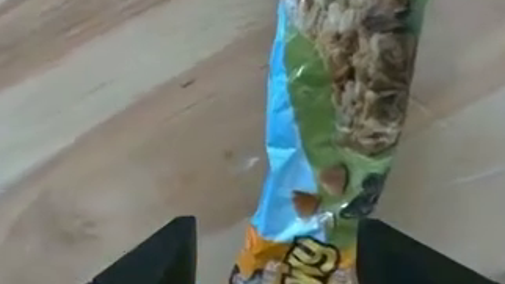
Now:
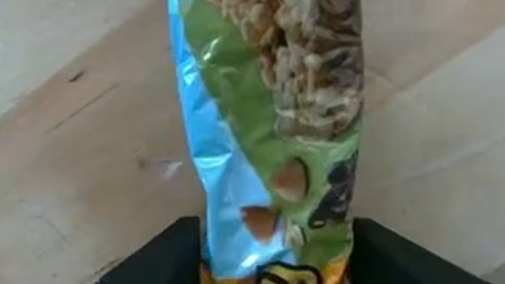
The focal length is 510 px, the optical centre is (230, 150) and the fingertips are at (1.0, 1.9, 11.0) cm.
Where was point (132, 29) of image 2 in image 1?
[236, 52]
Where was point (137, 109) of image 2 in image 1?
[230, 113]
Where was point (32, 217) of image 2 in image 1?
[135, 188]
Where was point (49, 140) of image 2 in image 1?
[157, 130]
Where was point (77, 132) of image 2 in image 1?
[181, 126]
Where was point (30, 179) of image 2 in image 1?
[138, 159]
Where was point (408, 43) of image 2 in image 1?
[447, 82]
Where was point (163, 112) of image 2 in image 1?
[249, 119]
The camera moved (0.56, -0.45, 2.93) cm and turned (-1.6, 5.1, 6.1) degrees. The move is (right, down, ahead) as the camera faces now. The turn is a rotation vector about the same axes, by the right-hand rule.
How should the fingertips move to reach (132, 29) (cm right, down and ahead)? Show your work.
In image 1: (236, 52)
Lens distortion: small
Corrected for the turn = (236, 52) rotated by (1.6, -5.1, -6.1) degrees = (179, 39)
Parallax in x = 179 - 132 = 47 px
Pixels from centre = 179 - 230 = -51 px
Depth = (focal length · move right - pixels from centre · move ahead) / parallax = (510 · 0.56 - (-51) · 2.93) / 47 = (285.6 - (-149.43)) / 47 = 435.03 / 47 = 9.3 cm
Right of the camera = (x - centre x) · depth / focal length = (132 - 230) · 9.3 / 510 = -1.8 cm
Down from the camera = (y - centre y) · depth / focal length = (29 - 150) · 9.3 / 510 = -2.2 cm
From the fingertips = (right, down, depth) - fingertips = (-1.8, -2.2, 9.3) - (1.0, 1.9, 11.0) = (-2.8, -4.1, -1.7) cm
Is that point where the fingertips would close? no
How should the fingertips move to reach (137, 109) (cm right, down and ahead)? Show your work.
In image 1: (230, 113)
Lens distortion: small
Corrected for the turn = (230, 113) rotated by (1.6, -5.1, -6.1) degrees = (180, 101)
Parallax in x = 180 - 137 = 43 px
Pixels from centre = 180 - 230 = -50 px
Depth = (focal length · move right - pixels from centre · move ahead) / parallax = (510 · 0.56 - (-50) · 2.93) / 43 = (285.6 - (-146.5)) / 43 = 432.1 / 43 = 10.0 cm
Right of the camera = (x - centre x) · depth / focal length = (137 - 230) · 10.0 / 510 = -1.8 cm
Down from the camera = (y - centre y) · depth / focal length = (109 - 150) · 10.0 / 510 = -0.8 cm
From the fingertips = (right, down, depth) - fingertips = (-1.8, -0.8, 10.0) - (1.0, 1.9, 11.0) = (-2.8, -2.7, -1.0) cm
Is that point where the fingertips would close? no
